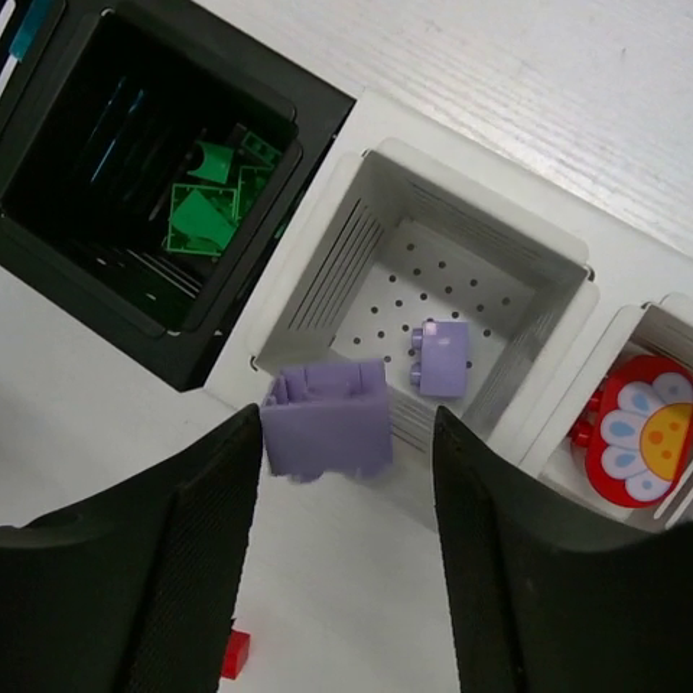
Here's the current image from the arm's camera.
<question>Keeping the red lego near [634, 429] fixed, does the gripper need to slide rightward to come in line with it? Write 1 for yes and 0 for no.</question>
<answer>1</answer>
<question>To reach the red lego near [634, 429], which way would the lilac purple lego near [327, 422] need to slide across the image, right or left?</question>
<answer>Right</answer>
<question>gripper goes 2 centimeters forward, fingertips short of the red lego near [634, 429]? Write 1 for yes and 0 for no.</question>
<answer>1</answer>
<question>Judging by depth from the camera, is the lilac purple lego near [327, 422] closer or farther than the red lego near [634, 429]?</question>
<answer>Closer</answer>
